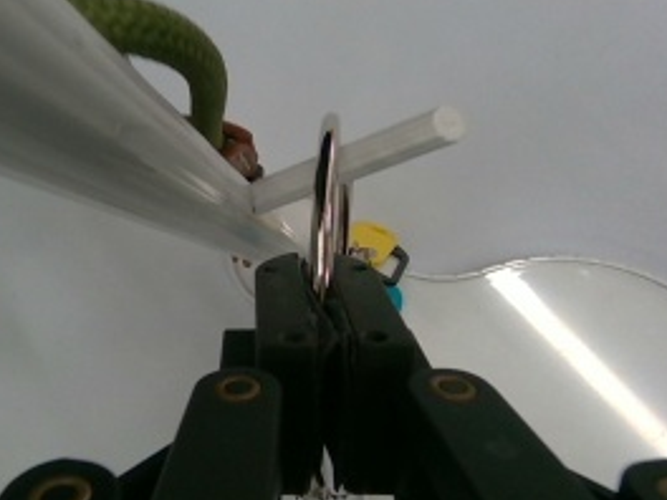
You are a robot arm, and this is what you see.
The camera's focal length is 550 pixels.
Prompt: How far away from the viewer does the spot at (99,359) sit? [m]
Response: Around 0.272 metres.

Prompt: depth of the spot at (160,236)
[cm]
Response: Around 27.4 centimetres.

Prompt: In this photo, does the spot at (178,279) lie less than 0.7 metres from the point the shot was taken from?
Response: Yes.

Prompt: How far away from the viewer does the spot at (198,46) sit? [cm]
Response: Around 8.1 centimetres.

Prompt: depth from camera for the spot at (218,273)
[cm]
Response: Around 27.1 centimetres.

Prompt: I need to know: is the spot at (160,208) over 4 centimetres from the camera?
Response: Yes.

